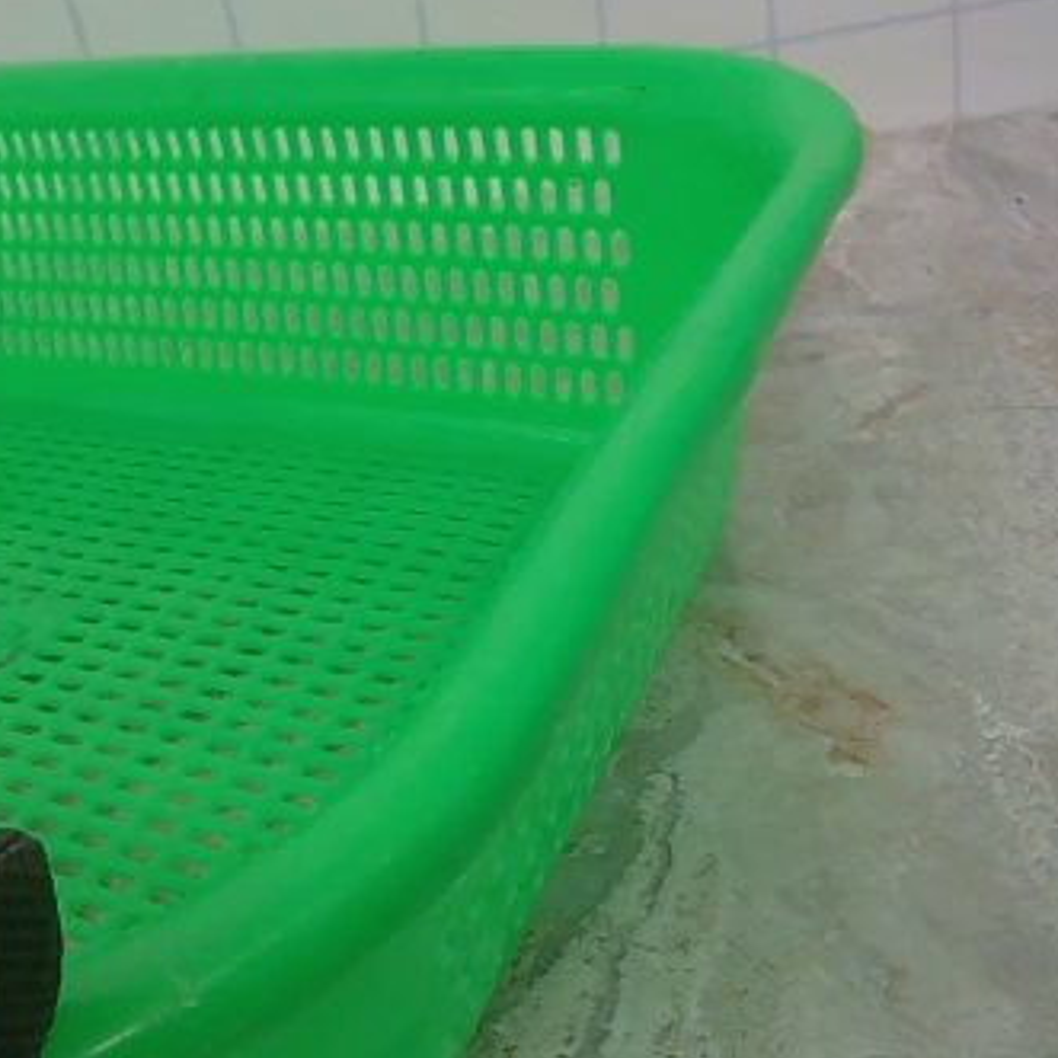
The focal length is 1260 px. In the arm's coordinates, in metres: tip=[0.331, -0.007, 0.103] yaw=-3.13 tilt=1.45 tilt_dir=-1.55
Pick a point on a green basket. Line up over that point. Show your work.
Green basket: at (177, 468)
Spot straight below the gripper: below the image
Offset right in the image ≈ -0.142 m
Offset up in the image ≈ 0.223 m
Image right, in the arm's axes = (cos(yaw), sin(yaw)) = (cos(-3.13), sin(-3.13)) = (-1.000, -0.012)
Image up, in the arm's axes = (-sin(yaw), cos(yaw)) = (0.012, -1.000)
Move = offset right × image right + offset up × image up = -0.142 × (-1.000, -0.012) + 0.223 × (0.012, -1.000) = (0.145, -0.221) m
Goal = tip + move = (0.331, -0.007) + (0.145, -0.221) = (0.476, -0.228) m
Length of the move = √(0.145² + (-0.221)²) = 0.264 m
Lined up before moving (within 0.02 m)? 0.264 ≥ 0.02, so no
